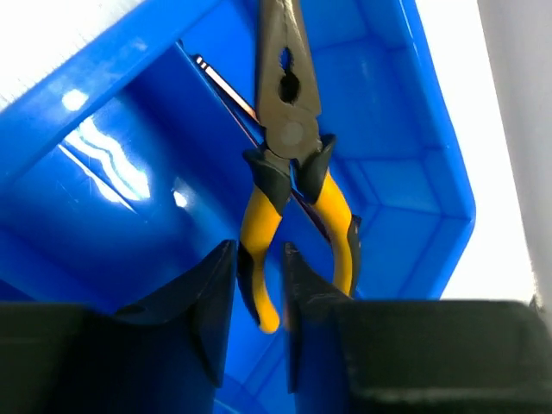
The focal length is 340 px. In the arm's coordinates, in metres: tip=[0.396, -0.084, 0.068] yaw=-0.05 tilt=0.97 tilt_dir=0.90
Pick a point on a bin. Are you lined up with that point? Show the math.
Bin: pixel (103, 198)
Where the gripper would land if lowered vertically: (203, 231)
Offset right in the picture ≈ -0.049 m
Offset up in the picture ≈ 0.022 m
Picture right, in the arm's axes = (cos(yaw), sin(yaw)) = (cos(-0.05), sin(-0.05)) = (0.999, -0.050)
Picture up, in the arm's axes = (-sin(yaw), cos(yaw)) = (0.050, 0.999)
Move = offset right × picture right + offset up × picture up = -0.049 × (0.999, -0.050) + 0.022 × (0.050, 0.999) = (-0.048, 0.024) m
Target = tip + move = (0.396, -0.084) + (-0.048, 0.024) = (0.348, -0.060) m
Length of the move = √((-0.048)² + 0.024²) = 0.054 m
Lined up (within 0.02 m)? 0.054 ≥ 0.02, so no
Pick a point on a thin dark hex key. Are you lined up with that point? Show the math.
Thin dark hex key: pixel (218, 76)
Where the gripper would land if lowered vertically: (203, 231)
Offset right in the picture ≈ 0.009 m
Offset up in the picture ≈ 0.082 m
Picture right, in the arm's axes = (cos(yaw), sin(yaw)) = (cos(-0.05), sin(-0.05)) = (0.999, -0.050)
Picture up, in the arm's axes = (-sin(yaw), cos(yaw)) = (0.050, 0.999)
Move = offset right × picture right + offset up × picture up = 0.009 × (0.999, -0.050) + 0.082 × (0.050, 0.999) = (0.013, 0.081) m
Target = tip + move = (0.396, -0.084) + (0.013, 0.081) = (0.409, -0.003) m
Length of the move = √(0.013² + 0.081²) = 0.082 m
Lined up (within 0.02 m)? 0.082 ≥ 0.02, so no
